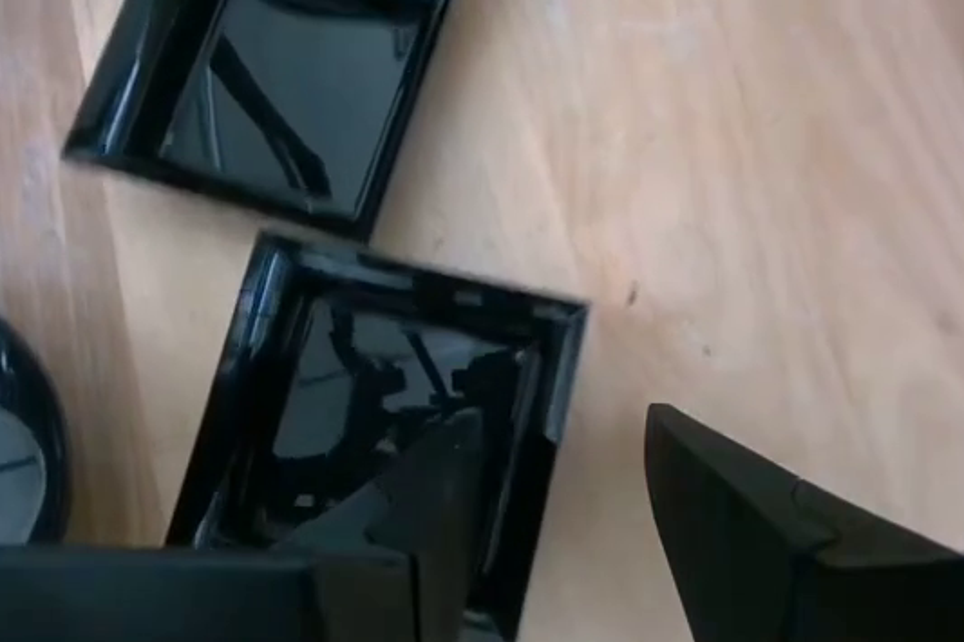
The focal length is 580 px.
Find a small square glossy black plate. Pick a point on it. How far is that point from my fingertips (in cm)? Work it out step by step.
Where the fingertips would meet: at (558, 426), depth ≈ 10.9 cm
Small square glossy black plate: at (248, 102), depth ≈ 11.7 cm
Forward = object depth − fingertip depth = 11.7 − 10.9 = 0.8 cm
Right of the fingertips ≈ -6.2 cm
Down from the fingertips ≈ -6.4 cm
Distance = √(forward² + right² + down²) = √(0.8² + (-6.2)² + (-6.4)²) = 8.9 cm
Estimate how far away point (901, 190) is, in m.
0.120
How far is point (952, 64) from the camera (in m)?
0.124
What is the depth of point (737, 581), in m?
0.070
